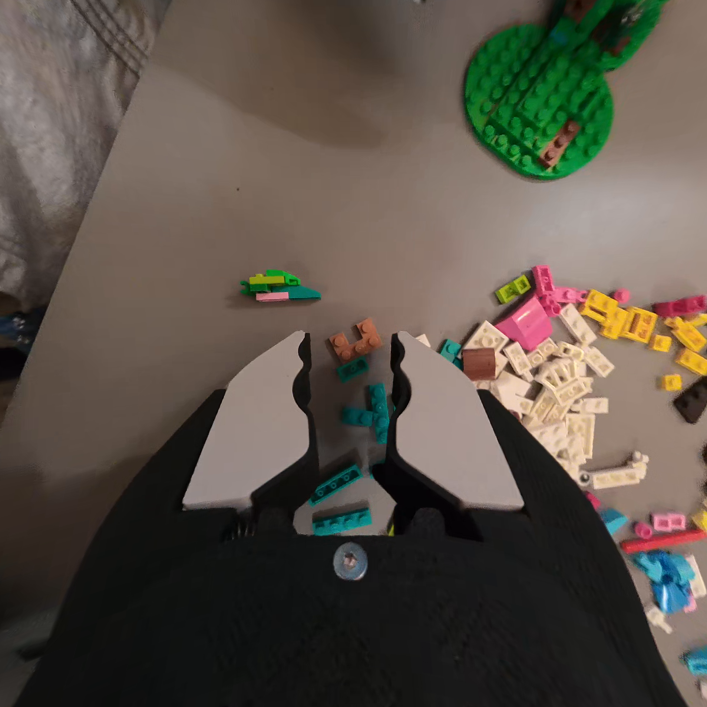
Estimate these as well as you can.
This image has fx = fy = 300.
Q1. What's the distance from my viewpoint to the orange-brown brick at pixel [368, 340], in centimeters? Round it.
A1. Its depth is about 15 cm.

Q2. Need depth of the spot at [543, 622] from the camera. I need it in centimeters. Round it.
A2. Estimated at 4 cm.

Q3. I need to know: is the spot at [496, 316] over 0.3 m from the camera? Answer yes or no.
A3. No.

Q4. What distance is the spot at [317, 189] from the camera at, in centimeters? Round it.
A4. The depth is 15 cm.

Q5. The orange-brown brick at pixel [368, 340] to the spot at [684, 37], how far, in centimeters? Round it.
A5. Just about 23 cm.

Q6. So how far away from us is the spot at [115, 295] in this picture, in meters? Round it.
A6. The camera is 0.15 m from the spot at [115, 295].

